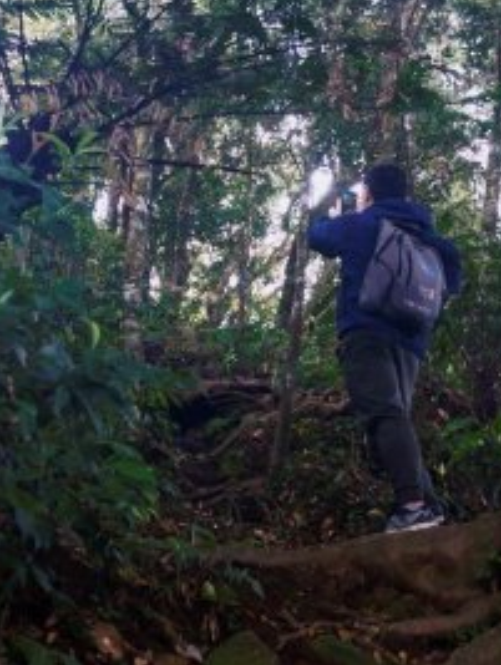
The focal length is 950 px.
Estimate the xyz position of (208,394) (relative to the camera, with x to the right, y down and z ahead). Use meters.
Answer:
(-0.36, 0.54, 8.07)

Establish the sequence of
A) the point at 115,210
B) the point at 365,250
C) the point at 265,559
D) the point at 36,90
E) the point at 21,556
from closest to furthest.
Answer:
1. the point at 21,556
2. the point at 265,559
3. the point at 365,250
4. the point at 36,90
5. the point at 115,210

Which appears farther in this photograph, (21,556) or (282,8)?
(282,8)

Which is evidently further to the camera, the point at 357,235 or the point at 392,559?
the point at 357,235

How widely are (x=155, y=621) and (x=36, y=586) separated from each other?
67cm

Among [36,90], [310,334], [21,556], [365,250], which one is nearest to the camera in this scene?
[21,556]

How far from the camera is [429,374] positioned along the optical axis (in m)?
7.74

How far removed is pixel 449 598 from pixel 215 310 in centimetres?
727

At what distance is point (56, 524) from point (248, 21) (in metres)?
4.74

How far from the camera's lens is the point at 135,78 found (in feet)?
24.1

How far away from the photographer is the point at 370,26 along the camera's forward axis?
10.3 metres

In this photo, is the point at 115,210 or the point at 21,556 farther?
the point at 115,210

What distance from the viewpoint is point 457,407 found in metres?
7.64

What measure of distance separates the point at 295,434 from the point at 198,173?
5.22m

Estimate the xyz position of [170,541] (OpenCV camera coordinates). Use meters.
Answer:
(-0.37, 0.98, 4.35)

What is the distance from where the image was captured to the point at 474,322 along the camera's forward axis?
7.42 m

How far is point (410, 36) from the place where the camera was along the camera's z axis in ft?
38.2

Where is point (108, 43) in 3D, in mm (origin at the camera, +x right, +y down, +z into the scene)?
(-1149, -2325, 7926)

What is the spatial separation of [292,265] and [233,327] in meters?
2.86

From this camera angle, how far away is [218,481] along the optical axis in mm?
6856

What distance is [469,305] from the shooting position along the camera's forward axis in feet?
24.2

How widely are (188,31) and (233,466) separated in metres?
3.28

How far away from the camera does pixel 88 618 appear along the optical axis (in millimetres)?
3625
